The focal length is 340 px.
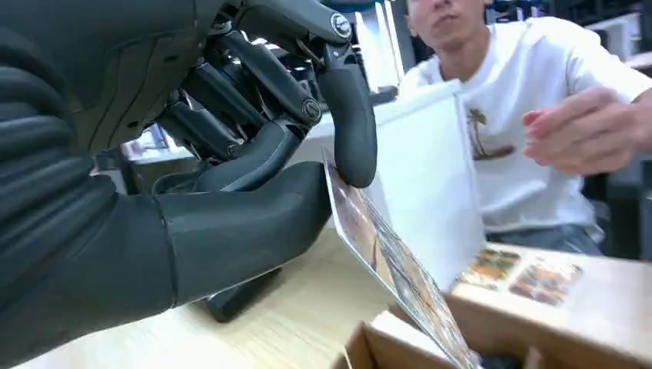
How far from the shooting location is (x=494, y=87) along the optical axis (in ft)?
1.942

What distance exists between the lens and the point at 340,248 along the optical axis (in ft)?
2.166

